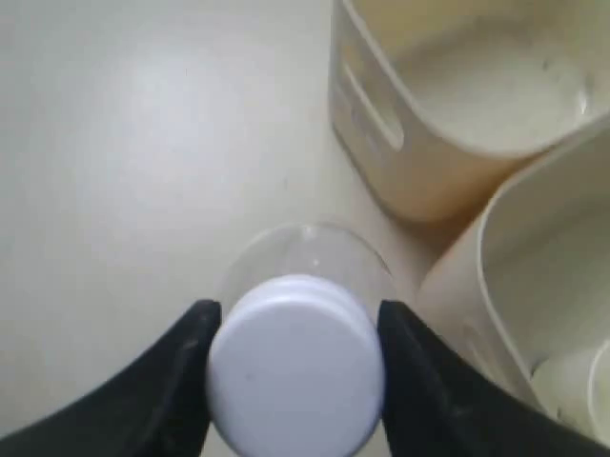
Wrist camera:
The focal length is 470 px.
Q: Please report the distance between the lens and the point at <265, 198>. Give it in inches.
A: About 15 in from the camera.
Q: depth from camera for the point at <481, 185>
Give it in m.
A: Looks like 0.28 m.
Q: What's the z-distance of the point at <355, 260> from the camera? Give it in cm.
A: I'd say 36 cm.
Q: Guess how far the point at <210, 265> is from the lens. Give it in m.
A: 0.36 m from the camera.
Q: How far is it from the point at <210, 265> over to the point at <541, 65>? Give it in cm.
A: They're about 34 cm apart.
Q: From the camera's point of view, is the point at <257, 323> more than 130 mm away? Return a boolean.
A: False
